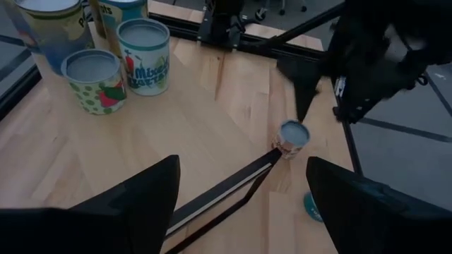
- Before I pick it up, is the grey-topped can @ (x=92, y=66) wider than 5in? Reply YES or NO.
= NO
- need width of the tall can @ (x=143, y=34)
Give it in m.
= 0.056
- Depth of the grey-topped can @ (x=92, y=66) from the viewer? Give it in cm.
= 27.9
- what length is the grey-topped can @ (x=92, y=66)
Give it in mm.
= 83
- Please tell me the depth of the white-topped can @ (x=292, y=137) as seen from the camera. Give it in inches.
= 18.1
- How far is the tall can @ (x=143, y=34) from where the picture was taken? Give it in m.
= 0.295
